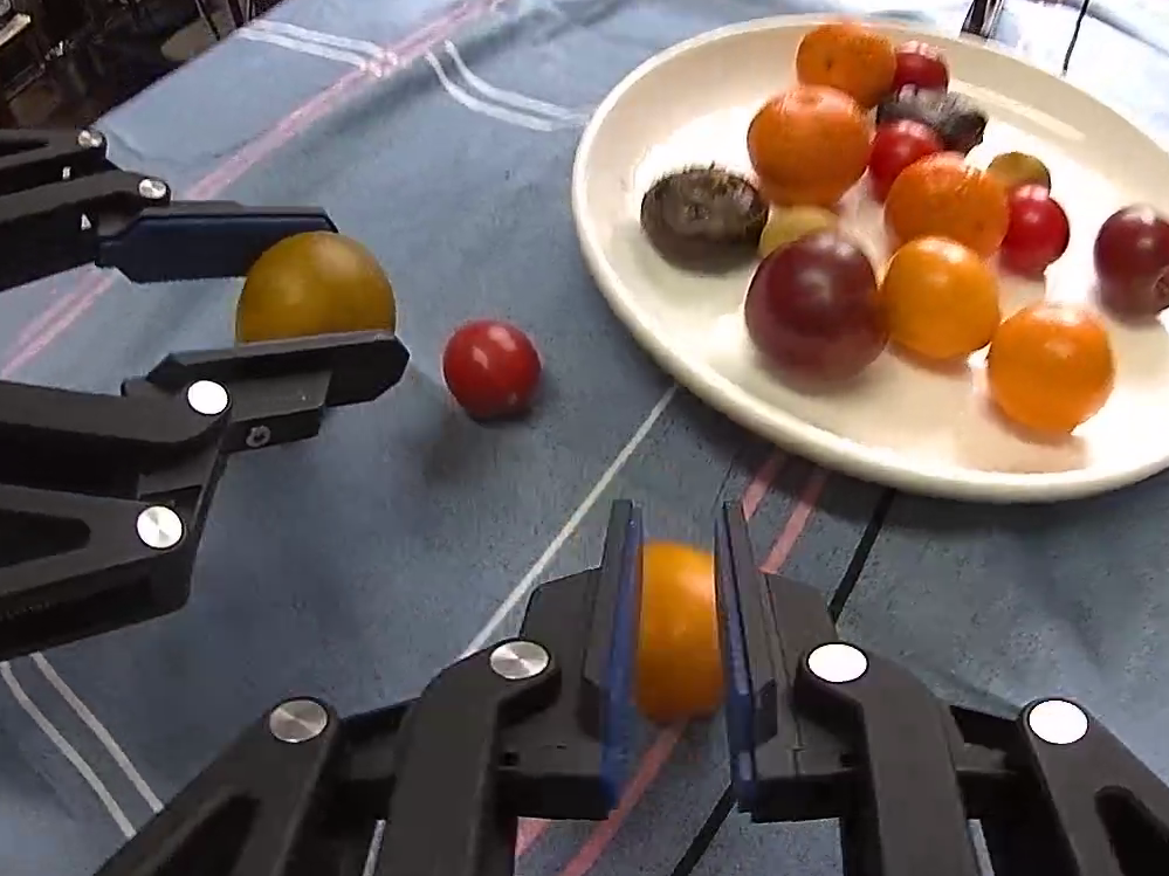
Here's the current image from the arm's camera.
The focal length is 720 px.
Horizontally, relative to the cherry tomato at 488,360, is the red tomato at 898,144 left or right in the picture? Answer: right
In image coordinates, is the white plate at 910,429 located right or left of the cherry tomato at 488,360? Answer: right
Is the cherry tomato at 488,360 narrow enough for a 0.5 inches grip? Answer: no
Picture-wise, does getting the cherry tomato at 488,360 to the red tomato at 898,144 require moving it down or up? Answer: up
To get to the red tomato at 898,144, what vertical direction in the photo does the white plate at 910,429 need to move in? Answer: up
